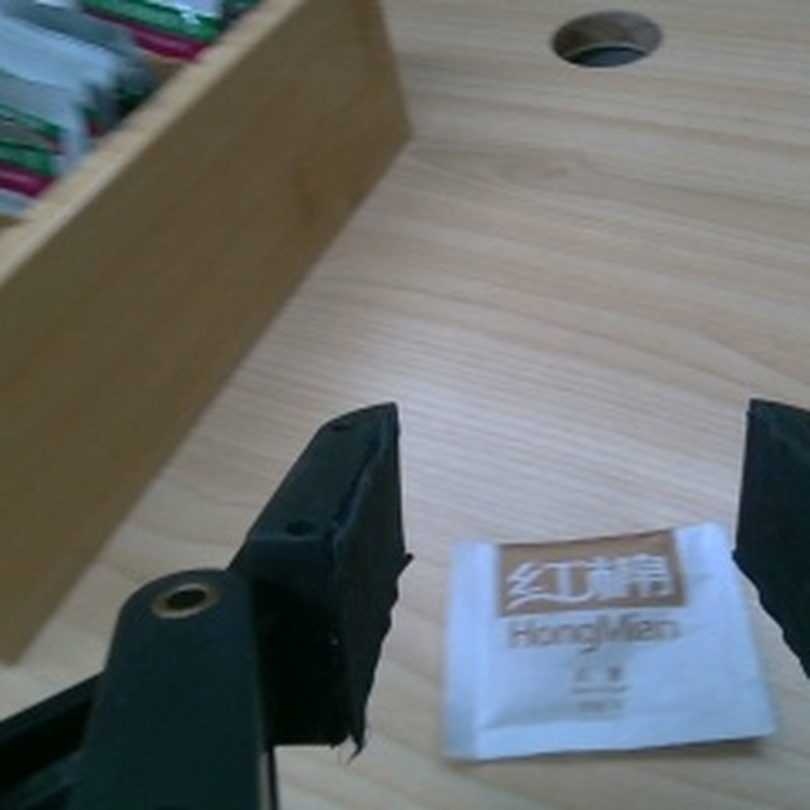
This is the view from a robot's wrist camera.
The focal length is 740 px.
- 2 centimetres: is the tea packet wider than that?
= yes
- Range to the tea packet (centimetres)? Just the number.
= 17.2
